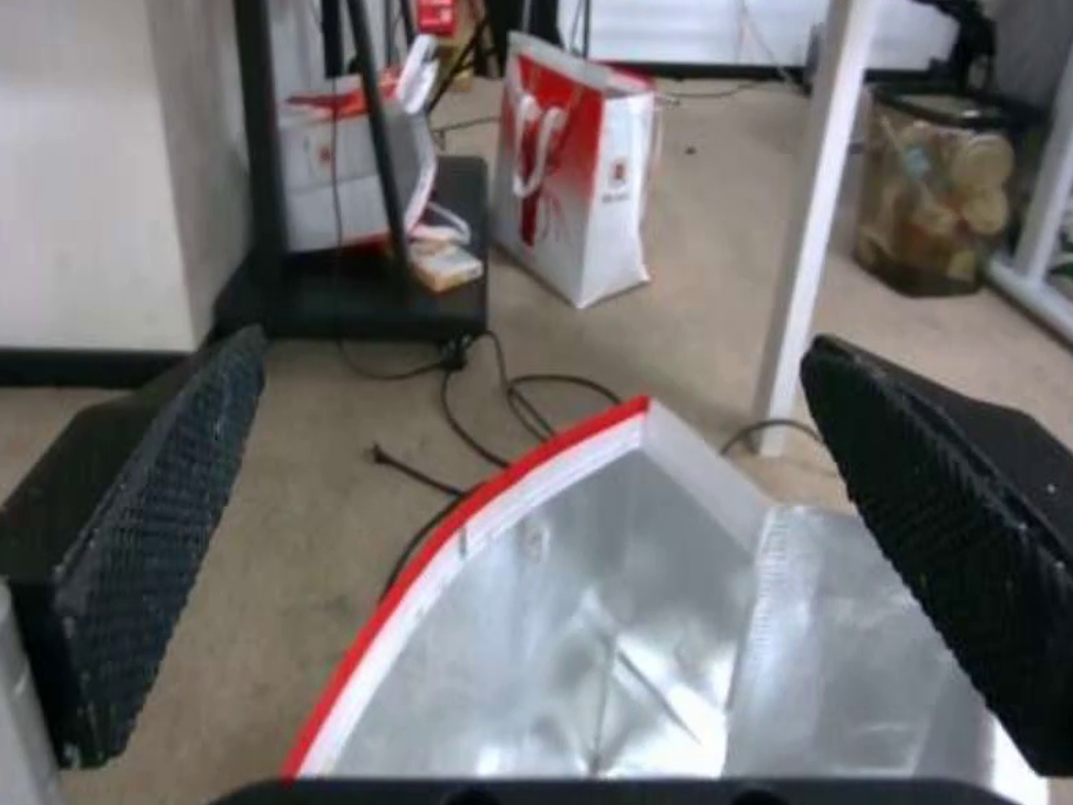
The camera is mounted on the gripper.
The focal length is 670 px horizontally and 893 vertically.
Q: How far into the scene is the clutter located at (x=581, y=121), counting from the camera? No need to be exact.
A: Roughly 44 inches
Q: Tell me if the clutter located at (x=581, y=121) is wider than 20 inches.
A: Nope
